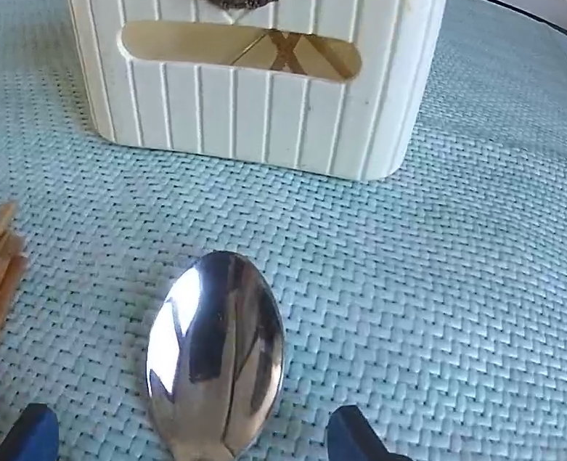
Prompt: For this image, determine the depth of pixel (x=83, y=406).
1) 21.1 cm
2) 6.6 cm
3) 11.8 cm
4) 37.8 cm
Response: 3

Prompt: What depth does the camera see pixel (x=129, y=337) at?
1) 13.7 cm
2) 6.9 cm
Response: 1

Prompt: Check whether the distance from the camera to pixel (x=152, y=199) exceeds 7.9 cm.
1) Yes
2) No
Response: 1

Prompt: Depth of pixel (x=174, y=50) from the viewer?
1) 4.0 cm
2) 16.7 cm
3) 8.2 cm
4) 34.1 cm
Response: 2

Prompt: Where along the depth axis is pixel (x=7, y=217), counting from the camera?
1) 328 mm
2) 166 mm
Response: 2

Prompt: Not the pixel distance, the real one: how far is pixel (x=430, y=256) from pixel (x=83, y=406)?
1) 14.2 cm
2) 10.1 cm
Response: 1

